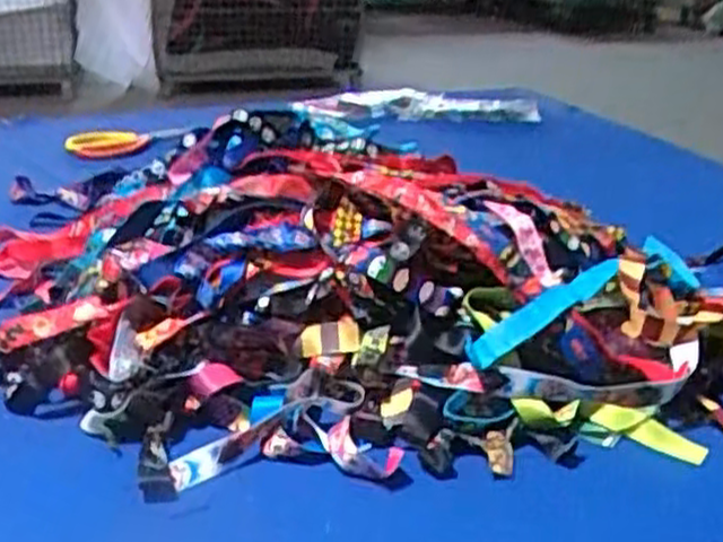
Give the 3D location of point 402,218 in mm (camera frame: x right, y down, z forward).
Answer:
(31, -40, 669)

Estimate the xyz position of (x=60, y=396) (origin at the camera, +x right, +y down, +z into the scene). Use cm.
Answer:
(-21.8, 9.1, 64.0)

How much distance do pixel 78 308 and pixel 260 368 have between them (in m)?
0.144

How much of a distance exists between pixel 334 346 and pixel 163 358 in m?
0.124

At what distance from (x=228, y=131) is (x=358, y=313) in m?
0.339

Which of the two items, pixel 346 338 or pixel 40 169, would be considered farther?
pixel 40 169

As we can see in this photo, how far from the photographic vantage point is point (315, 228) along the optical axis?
66.0cm

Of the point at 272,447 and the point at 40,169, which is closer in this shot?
the point at 272,447

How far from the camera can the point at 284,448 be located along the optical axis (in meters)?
0.592

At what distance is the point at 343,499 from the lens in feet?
1.824

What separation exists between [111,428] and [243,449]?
9.6cm

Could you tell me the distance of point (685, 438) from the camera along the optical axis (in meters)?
0.625

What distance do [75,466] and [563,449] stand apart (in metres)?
0.330

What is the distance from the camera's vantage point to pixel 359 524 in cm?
53.7

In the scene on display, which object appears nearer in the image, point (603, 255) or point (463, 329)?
point (463, 329)

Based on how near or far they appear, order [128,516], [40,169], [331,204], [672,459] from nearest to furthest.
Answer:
1. [128,516]
2. [672,459]
3. [331,204]
4. [40,169]

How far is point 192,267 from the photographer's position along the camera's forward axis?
64.2 cm

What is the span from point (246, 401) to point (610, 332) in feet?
0.919

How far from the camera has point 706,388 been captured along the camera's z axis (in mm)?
657

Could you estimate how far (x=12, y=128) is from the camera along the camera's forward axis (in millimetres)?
1314

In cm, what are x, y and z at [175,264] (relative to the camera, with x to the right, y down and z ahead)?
(-13.5, -0.5, 64.2)

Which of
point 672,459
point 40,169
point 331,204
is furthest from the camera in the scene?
point 40,169

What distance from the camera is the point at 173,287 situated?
2.117ft
